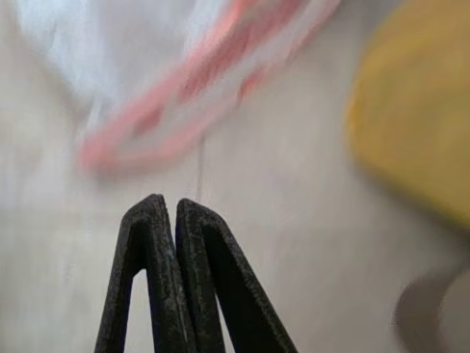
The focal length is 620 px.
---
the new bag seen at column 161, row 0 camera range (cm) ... 60.2
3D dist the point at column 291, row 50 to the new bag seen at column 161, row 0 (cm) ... 15.7
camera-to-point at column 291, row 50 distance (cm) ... 68.9
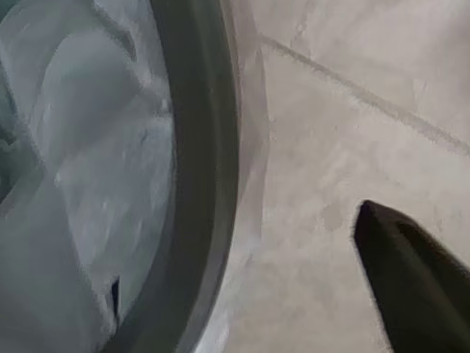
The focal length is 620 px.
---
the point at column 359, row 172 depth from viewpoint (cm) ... 46.8
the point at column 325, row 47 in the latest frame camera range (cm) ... 41.9
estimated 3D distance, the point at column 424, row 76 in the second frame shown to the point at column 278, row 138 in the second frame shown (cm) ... 9.9
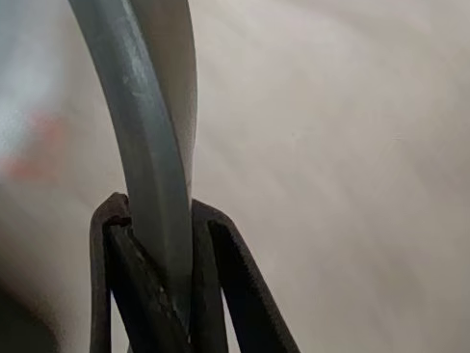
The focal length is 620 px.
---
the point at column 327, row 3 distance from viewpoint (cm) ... 56.3
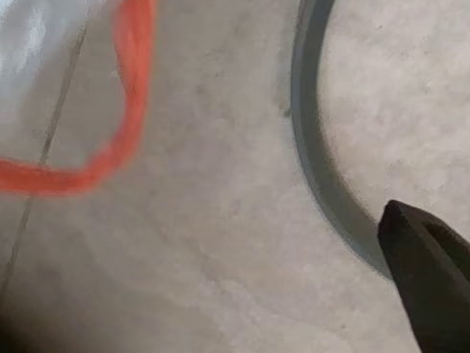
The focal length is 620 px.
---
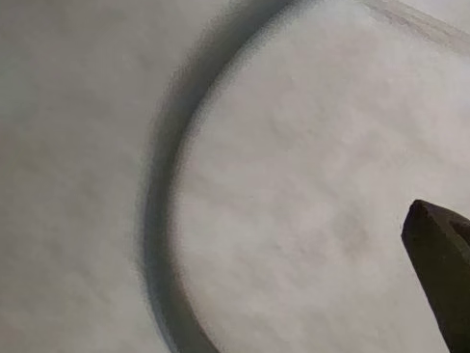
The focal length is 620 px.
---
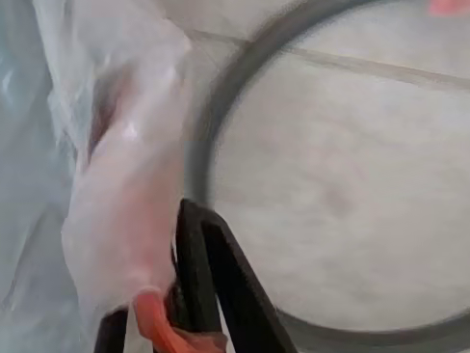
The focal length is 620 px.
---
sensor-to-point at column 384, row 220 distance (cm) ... 44.1
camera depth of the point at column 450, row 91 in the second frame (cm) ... 43.9
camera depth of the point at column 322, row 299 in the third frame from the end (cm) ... 37.7
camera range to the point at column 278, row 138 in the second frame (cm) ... 45.0
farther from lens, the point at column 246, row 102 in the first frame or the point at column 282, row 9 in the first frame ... point at column 246, row 102 in the first frame
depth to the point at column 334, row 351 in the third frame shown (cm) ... 73.1
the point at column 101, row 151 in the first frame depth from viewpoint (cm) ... 59.3
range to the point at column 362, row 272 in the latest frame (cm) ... 45.6
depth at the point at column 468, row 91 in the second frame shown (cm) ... 43.9
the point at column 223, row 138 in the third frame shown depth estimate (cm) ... 61.3
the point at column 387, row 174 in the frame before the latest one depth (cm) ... 29.2
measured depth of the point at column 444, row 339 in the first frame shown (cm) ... 59.8
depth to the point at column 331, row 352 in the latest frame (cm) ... 47.4
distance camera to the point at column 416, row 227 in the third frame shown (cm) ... 67.4
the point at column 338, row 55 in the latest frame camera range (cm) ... 39.5
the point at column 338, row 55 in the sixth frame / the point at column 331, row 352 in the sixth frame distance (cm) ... 21.9
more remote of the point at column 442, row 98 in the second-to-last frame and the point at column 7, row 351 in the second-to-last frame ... point at column 7, row 351 in the second-to-last frame
